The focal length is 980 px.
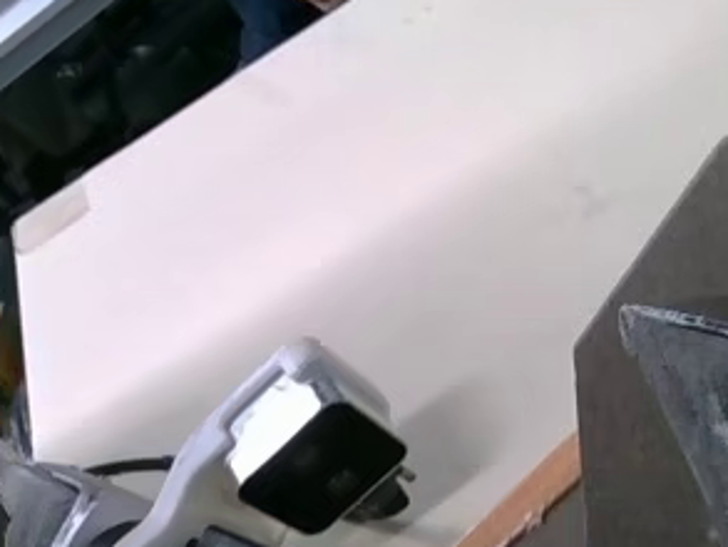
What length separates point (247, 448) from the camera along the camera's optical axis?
10.33 inches

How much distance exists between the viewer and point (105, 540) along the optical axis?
0.969 feet

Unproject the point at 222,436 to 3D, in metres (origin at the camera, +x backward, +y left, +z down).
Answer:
(-0.269, 0.040, 0.045)

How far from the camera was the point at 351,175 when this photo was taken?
20.74 inches

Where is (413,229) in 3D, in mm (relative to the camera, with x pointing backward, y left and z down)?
(-469, -22, -19)

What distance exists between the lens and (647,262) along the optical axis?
140mm

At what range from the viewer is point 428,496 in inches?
13.02

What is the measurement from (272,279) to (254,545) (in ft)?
0.756

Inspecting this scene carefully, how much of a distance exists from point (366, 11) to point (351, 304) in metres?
0.299

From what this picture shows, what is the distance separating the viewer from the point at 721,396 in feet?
0.287

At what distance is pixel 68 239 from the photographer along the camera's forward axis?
0.640 meters

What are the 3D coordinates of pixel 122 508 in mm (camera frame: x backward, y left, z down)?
(-311, 79, 77)

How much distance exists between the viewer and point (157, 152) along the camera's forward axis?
0.639m

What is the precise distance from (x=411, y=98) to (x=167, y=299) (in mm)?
179

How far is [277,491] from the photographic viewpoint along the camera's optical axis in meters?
0.259

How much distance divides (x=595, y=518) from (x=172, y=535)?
0.159m
